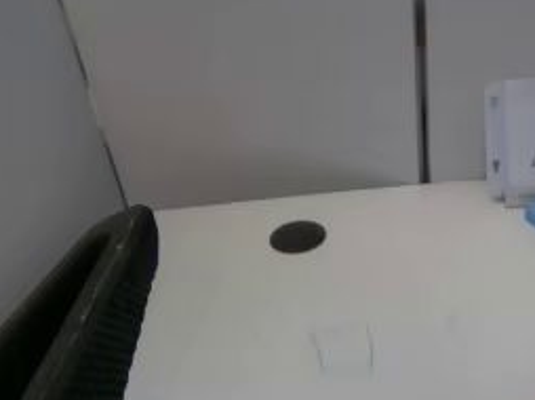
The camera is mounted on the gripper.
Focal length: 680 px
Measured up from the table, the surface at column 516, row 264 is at 0.0 cm.
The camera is 39.8 cm above the table.
